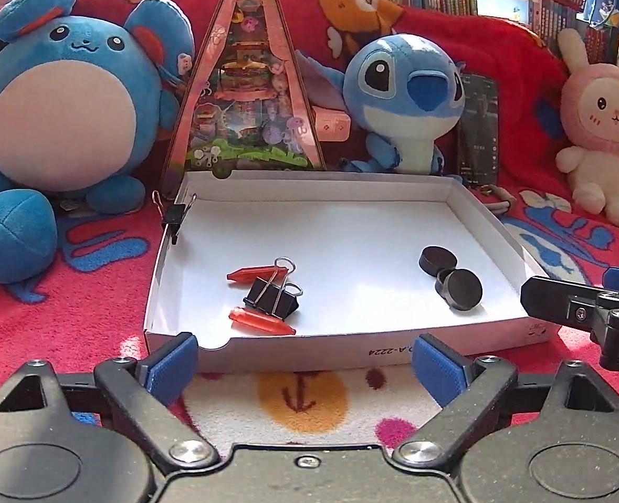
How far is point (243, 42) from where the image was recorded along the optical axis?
0.331 m

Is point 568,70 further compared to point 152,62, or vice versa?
point 568,70

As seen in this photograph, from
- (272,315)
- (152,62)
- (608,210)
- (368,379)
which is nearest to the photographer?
(368,379)

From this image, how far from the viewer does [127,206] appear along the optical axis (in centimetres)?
35.6

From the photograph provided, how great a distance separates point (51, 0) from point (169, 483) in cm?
38.3

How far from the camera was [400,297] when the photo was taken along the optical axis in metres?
0.295

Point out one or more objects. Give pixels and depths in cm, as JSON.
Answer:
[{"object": "red patterned blanket", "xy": [64, 310], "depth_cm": 23.7}, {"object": "shallow white box", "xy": [493, 222], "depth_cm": 35.3}, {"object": "triangular pink toy box", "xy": [250, 85], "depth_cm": 35.9}, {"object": "black binder clip", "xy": [270, 297], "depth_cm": 26.2}]

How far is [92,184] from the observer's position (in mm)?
333

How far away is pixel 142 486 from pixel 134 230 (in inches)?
12.53

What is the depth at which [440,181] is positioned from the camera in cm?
42.0

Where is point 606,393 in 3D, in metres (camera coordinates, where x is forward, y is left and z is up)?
(0.069, -0.071, -0.034)

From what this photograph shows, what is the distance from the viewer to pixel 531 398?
0.082 m

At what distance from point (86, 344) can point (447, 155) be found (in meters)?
0.473

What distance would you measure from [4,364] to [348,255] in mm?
281

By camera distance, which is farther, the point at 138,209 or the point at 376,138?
the point at 376,138

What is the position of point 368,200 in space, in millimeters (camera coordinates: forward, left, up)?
(417, -64, 55)

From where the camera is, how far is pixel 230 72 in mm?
349

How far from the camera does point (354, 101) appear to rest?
0.394 m
